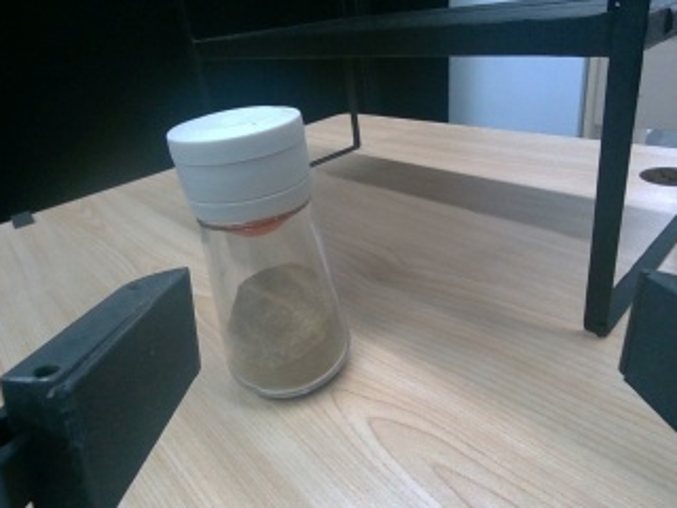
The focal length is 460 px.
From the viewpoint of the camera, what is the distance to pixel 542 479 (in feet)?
0.589

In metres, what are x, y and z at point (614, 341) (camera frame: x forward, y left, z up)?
(0.239, -0.149, -0.048)

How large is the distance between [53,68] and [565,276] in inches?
52.72

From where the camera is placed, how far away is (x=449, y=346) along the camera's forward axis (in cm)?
25.8

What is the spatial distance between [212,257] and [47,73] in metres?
1.275

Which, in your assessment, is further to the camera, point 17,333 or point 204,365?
point 17,333

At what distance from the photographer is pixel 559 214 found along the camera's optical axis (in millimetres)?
380

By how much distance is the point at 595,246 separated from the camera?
0.718 feet

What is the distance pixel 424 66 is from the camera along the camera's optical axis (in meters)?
1.889

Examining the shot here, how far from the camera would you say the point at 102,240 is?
0.489m

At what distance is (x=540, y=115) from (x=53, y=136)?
62.60 inches

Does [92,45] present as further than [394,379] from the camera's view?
Yes

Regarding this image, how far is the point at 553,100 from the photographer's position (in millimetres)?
1628

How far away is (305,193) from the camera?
0.652ft

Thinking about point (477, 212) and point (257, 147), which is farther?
point (477, 212)

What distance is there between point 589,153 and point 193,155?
46.9 cm

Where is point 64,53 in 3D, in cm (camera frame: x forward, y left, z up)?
(120.0, 68.9, 50.6)

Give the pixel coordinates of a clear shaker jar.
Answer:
(265,255)
